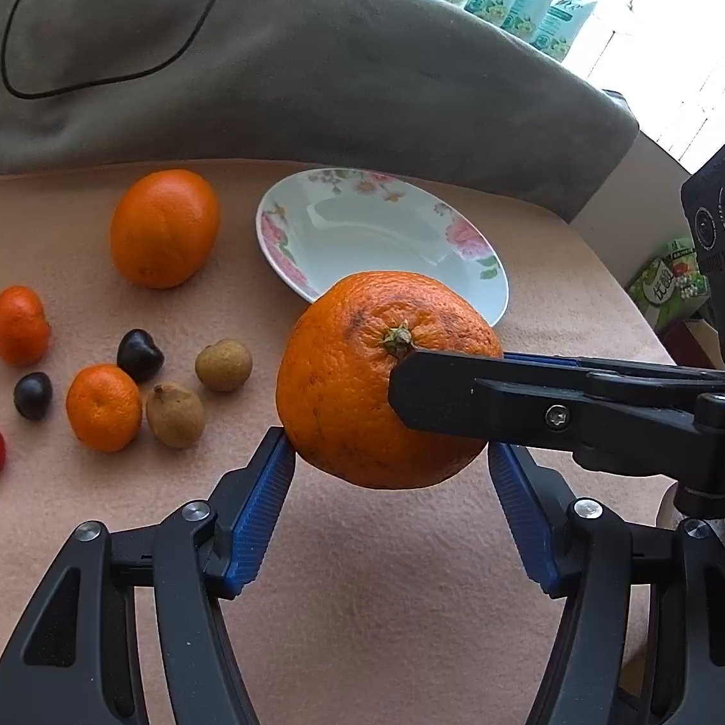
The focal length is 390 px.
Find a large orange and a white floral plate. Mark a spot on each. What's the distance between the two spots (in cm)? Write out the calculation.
Large orange: at (344, 348), depth: about 10.0 cm
White floral plate: at (327, 224), depth: about 27.7 cm
Difference across the image: about 8.9 cm
Depth difference = 27.7 - 10.0 = 17.7 cm
Distance = sqrt(difference across the image^2 + depth difference^2) = sqrt(8.9^2 + 17.7^2) = 19.8 cm
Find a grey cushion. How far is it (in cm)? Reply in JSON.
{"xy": [316, 60], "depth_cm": 23.3}
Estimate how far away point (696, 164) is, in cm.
142.0
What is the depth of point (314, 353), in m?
0.10
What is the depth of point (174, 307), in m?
0.20
